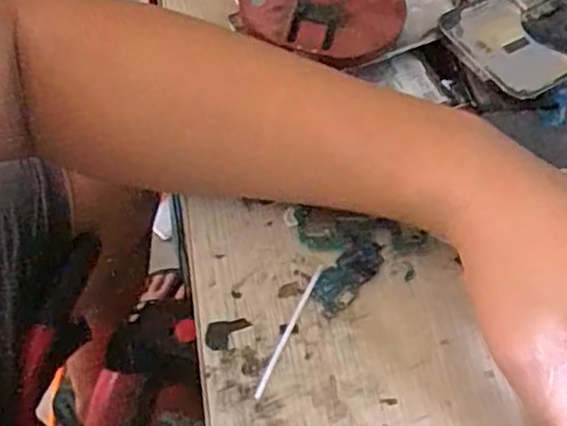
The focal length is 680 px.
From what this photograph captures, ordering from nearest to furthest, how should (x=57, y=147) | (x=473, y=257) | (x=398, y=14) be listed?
(x=473, y=257), (x=57, y=147), (x=398, y=14)

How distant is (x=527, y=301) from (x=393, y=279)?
8.4cm

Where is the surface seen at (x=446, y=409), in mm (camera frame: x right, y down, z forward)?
(76, 90, 317)

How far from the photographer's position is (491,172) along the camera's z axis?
11.52 inches

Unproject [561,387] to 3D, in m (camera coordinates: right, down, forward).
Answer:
(0.113, 0.070, 0.272)

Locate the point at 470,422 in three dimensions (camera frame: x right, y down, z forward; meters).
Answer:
(0.087, 0.096, 0.316)

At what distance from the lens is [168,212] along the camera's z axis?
1.165m

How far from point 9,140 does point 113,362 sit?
45.0cm

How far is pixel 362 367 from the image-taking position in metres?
0.324

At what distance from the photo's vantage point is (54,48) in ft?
1.050

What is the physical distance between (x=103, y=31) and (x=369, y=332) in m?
0.192

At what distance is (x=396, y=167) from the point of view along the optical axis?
29.5 cm

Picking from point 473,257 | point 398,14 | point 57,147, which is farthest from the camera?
point 398,14

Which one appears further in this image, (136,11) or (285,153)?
(136,11)

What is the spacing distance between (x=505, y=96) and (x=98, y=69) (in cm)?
21.8

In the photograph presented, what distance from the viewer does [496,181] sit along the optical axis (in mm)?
291

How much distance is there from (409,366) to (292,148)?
118mm

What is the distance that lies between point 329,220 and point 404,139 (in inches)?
2.76

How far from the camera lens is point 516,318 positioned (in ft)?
0.899

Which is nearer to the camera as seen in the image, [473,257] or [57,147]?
[473,257]

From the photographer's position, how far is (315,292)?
1.110ft

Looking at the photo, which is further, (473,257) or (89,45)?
(89,45)

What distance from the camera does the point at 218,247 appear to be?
34.7 cm
